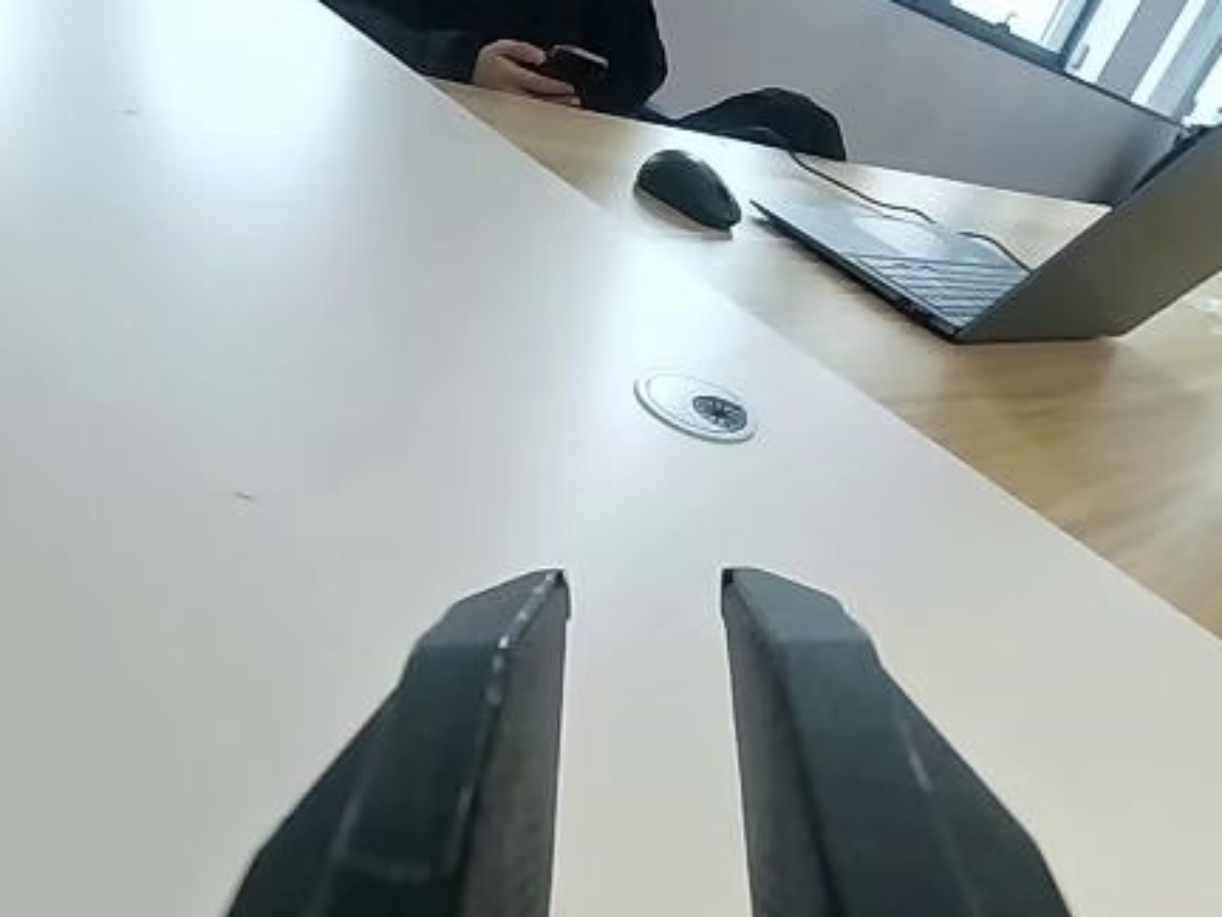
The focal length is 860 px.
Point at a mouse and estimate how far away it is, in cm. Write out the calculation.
Location: (677, 176)
Opposite edges: (648, 162), (739, 214)
Size in pixels = sqrt((739 - 648)**2 + (214 - 162)**2) = 105 px
True size ~ 8.4 cm
Distance = focal length * true size / size in pixels = 860 * 8.4 / 105 = 68.8 cm
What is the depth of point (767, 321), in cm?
52.8
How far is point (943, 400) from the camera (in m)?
0.50
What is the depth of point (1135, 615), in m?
0.34
